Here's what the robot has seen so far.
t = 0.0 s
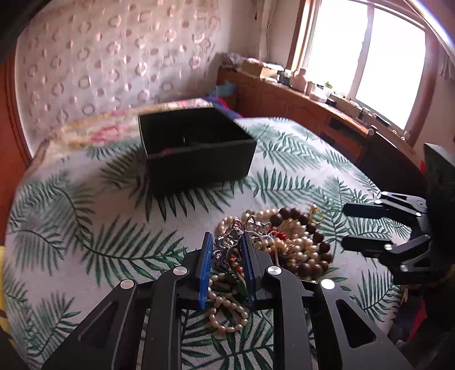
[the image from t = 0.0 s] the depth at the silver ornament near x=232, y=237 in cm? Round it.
13 centimeters
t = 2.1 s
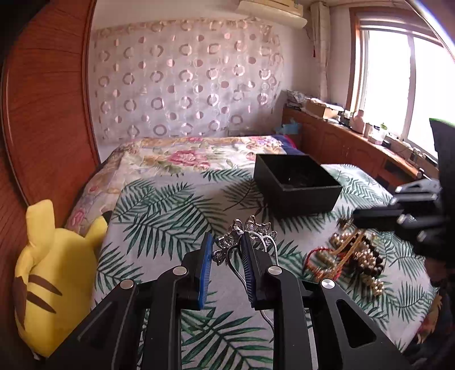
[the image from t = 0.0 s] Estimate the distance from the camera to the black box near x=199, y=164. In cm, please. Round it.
18 centimeters
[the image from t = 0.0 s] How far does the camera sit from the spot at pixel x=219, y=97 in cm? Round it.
163 centimeters
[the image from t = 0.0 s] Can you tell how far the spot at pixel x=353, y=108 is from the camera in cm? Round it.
109 centimeters
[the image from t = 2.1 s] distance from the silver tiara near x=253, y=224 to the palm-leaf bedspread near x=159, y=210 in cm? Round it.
19 centimeters
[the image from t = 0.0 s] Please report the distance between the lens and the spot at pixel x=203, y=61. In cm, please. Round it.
163 centimeters
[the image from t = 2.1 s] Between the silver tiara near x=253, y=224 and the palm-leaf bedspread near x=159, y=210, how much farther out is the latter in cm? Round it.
13 centimeters
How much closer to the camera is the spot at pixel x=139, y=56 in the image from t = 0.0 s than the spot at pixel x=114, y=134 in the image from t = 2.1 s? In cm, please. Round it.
47 centimeters
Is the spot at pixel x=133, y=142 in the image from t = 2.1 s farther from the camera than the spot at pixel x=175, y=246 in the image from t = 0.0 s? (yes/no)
yes
